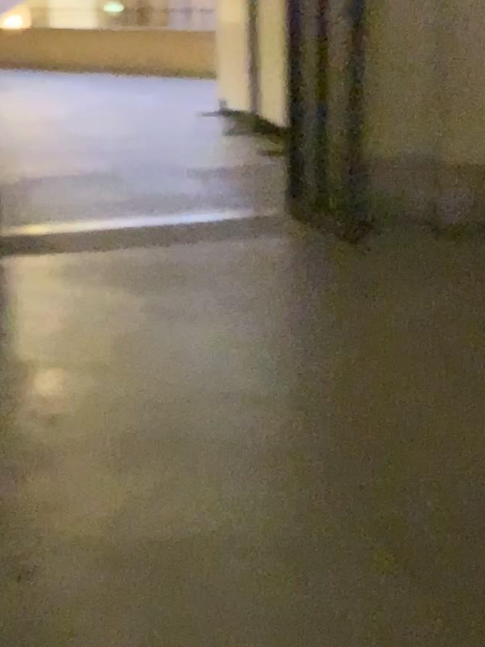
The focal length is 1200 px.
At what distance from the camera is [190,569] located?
270 cm

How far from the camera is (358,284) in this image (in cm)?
500

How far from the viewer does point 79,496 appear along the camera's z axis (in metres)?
3.07

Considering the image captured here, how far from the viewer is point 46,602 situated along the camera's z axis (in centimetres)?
256

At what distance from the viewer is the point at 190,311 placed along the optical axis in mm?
4657

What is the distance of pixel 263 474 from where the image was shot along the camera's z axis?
3.19 meters

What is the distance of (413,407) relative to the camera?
11.9 ft

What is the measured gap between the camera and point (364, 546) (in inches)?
109
